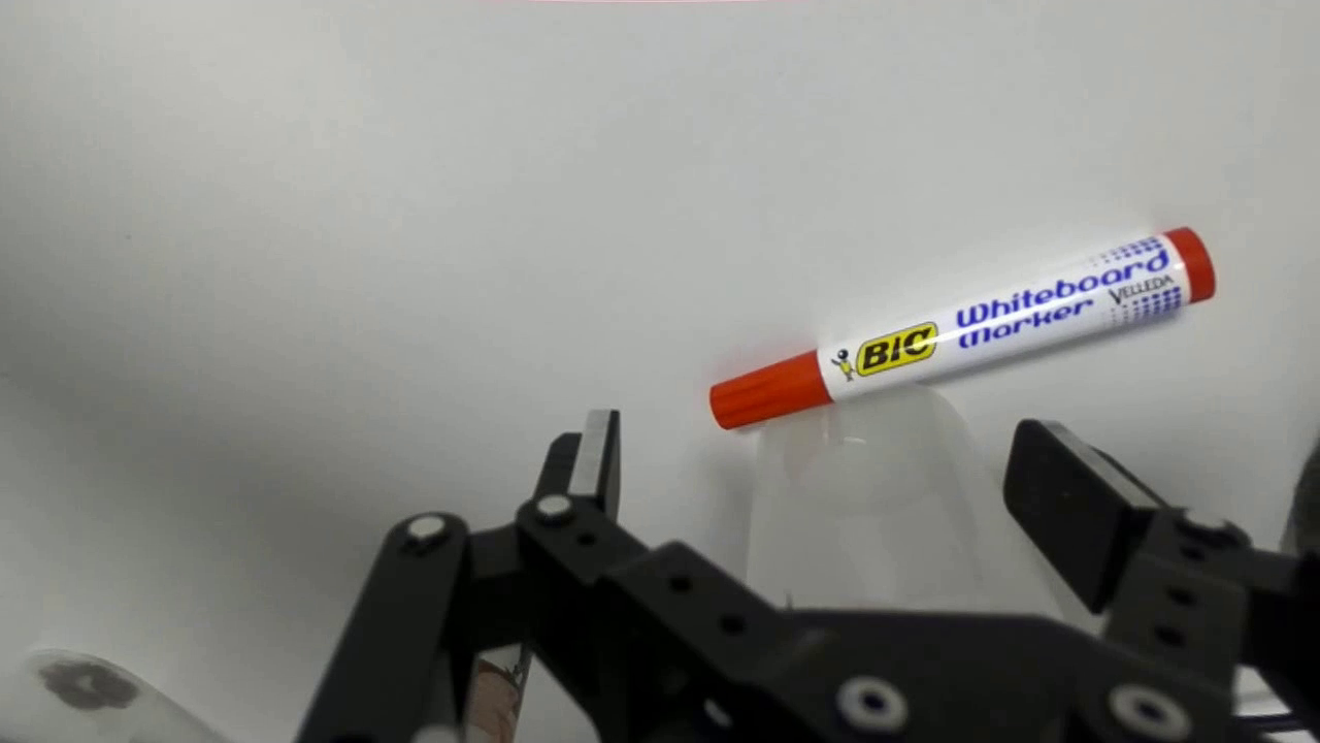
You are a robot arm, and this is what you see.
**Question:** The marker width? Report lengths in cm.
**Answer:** 1.8 centimetres

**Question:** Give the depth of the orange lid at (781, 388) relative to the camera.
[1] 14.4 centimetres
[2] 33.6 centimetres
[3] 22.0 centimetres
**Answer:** [3]

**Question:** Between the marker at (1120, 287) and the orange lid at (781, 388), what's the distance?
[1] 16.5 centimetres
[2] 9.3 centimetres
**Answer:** [2]

